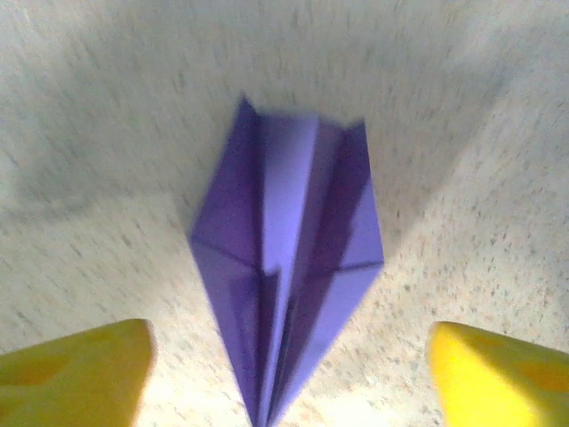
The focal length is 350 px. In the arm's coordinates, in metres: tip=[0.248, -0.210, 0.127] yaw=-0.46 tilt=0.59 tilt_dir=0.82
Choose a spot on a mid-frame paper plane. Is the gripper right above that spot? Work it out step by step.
Mid-frame paper plane: pixel (284, 294)
Going straight down, the gripper lands at: (255, 290)
Offset right in the picture ≈ 0.015 m
Offset up in the picture ≈ -0.001 m
Picture right, in the arm's axes = (cos(yaw), sin(yaw)) = (cos(-0.46), sin(-0.46)) = (0.896, -0.444)
Picture up, in the arm's axes = (-sin(yaw), cos(yaw)) = (0.444, 0.896)
Move = offset right × picture right + offset up × picture up = 0.015 × (0.896, -0.444) + (-0.001) × (0.444, 0.896) = (0.013, -0.008) m
Target = tip + move = (0.248, -0.210) + (0.013, -0.008) = (0.261, -0.218) m
Length of the move = √(0.013² + (-0.008)²) = 0.015 m
Lined up (within 0.02 m)? 0.015 < 0.02, so yes
